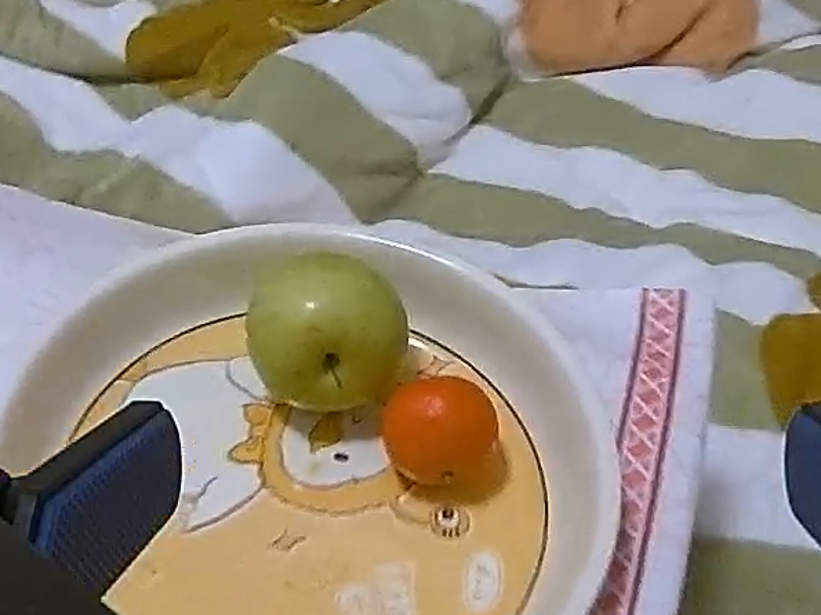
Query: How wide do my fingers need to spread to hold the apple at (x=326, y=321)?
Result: 5 centimeters
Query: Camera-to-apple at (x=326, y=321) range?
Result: 33 centimeters
